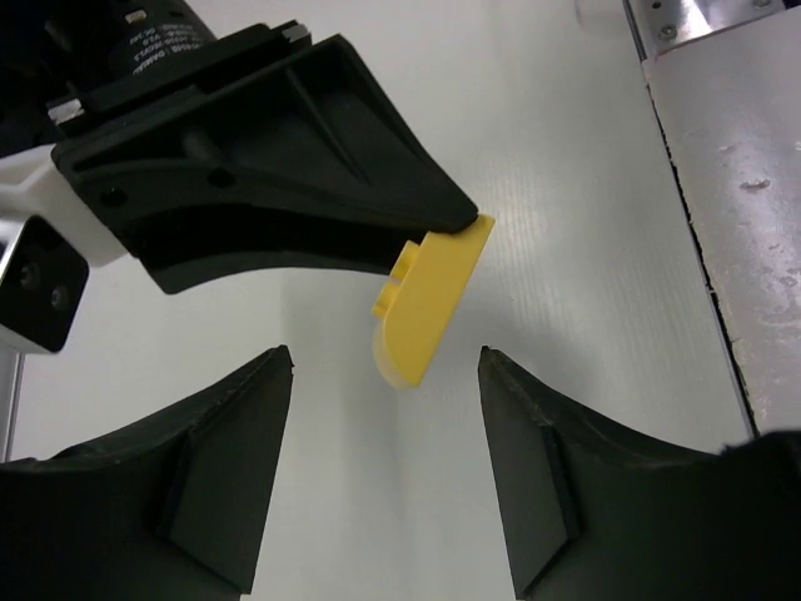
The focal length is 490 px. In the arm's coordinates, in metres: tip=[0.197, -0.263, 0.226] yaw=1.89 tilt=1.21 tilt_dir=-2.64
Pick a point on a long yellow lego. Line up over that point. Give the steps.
Long yellow lego: at (416, 306)
Spot straight below the gripper: (388, 363)
Error right in the picture ≈ 0.009 m
Error up in the picture ≈ 0.018 m
Picture right, in the arm's axes = (cos(yaw), sin(yaw)) = (cos(1.89), sin(1.89)) = (-0.314, 0.949)
Picture up, in the arm's axes = (-sin(yaw), cos(yaw)) = (-0.949, -0.314)
Move = error right × picture right + error up × picture up = 0.009 × (-0.314, 0.949) + 0.018 × (-0.949, -0.314) = (-0.020, 0.003) m
Target = tip + move = (0.197, -0.263) + (-0.020, 0.003) = (0.177, -0.260) m
Distance to move = √((-0.020)² + 0.003²) = 0.02022 m
Lined up to begin with (within 0.02 m)? 0.02022 ≥ 0.02, so no
